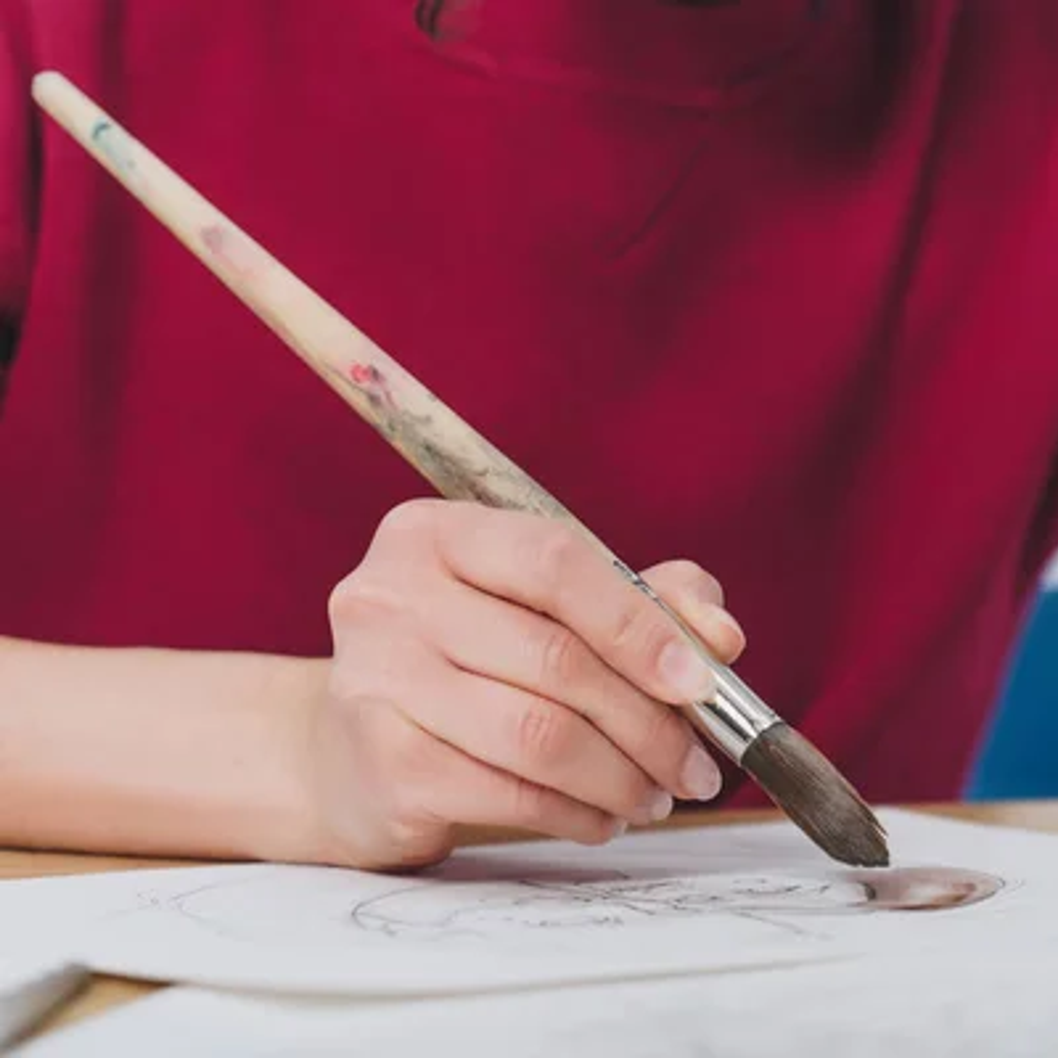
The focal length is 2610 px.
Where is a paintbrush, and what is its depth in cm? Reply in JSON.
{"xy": [461, 461], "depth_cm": 64.2}
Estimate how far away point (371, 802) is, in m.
0.65
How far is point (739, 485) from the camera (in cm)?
90.3
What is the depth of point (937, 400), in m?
0.95
